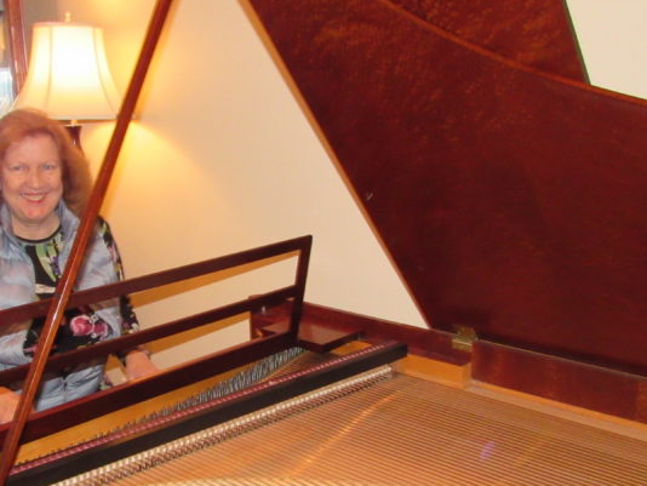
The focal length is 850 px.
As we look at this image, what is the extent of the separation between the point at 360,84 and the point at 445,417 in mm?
639

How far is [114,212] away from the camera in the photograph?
282 centimetres

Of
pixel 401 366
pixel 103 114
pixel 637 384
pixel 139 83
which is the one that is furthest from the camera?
pixel 103 114

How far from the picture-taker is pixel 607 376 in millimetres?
1531

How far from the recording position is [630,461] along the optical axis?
1.40 meters

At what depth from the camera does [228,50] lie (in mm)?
2372

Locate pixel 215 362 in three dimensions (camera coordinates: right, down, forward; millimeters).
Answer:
(-217, 239, 1675)

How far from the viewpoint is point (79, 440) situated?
5.01 ft

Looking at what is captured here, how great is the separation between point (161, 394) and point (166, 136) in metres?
1.20

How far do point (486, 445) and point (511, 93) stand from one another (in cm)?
60

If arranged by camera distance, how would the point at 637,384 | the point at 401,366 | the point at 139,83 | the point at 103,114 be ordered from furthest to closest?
the point at 103,114 > the point at 401,366 > the point at 637,384 > the point at 139,83

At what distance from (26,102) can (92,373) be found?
0.86 metres

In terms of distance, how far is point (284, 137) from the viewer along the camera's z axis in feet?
7.52

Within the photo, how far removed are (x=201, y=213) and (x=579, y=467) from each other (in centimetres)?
147

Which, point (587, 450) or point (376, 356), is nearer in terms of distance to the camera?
point (587, 450)

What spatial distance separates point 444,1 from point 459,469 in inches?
28.0

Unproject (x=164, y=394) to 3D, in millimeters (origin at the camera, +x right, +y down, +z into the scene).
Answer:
(-310, 295, 1624)

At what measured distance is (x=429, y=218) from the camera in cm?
148

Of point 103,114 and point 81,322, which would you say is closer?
point 81,322

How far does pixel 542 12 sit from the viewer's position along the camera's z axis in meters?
1.23

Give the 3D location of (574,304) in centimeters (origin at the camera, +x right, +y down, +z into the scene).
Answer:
(42, 10, 145)

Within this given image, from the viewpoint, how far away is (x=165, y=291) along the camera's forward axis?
2671 mm

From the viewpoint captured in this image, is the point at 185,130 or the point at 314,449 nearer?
the point at 314,449
